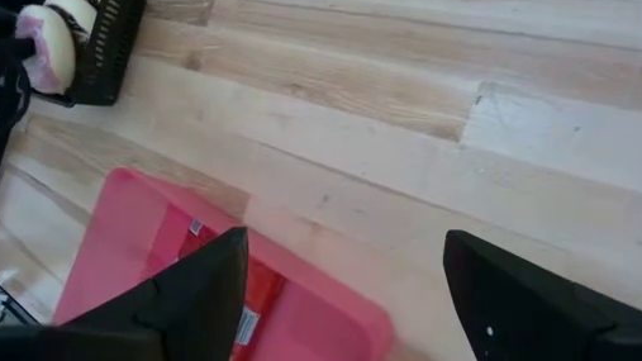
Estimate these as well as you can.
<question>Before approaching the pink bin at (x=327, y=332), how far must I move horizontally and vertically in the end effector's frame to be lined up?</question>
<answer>Right by 0.2cm; down by 15.7cm</answer>
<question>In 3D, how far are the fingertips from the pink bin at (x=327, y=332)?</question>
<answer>About 21.4cm</answer>
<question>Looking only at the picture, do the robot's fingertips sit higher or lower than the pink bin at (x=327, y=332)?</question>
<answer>Higher</answer>
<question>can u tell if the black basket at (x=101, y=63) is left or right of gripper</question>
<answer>Left</answer>
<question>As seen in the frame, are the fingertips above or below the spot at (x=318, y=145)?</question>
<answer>Below</answer>
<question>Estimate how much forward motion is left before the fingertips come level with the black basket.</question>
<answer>About 33.4cm</answer>
